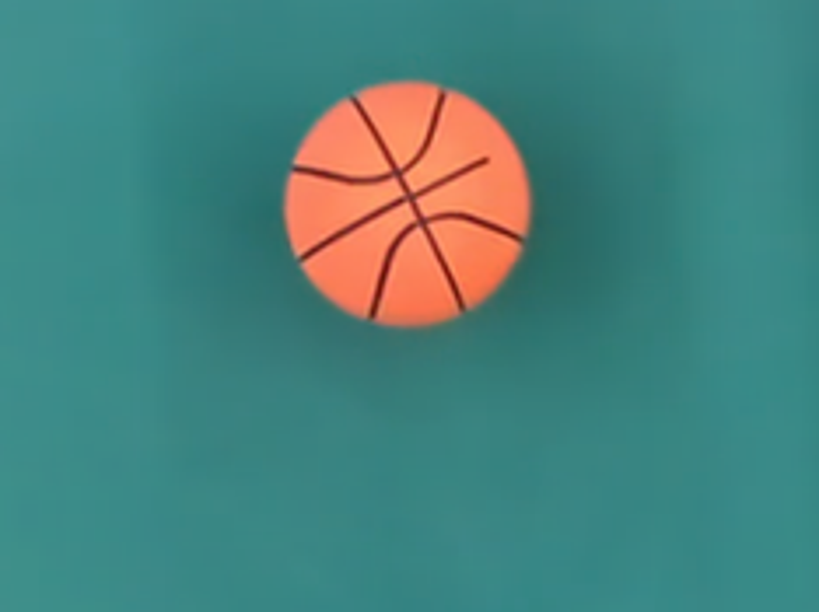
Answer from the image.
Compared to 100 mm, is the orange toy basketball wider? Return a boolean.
false
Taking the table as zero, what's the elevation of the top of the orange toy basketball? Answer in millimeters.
54 mm
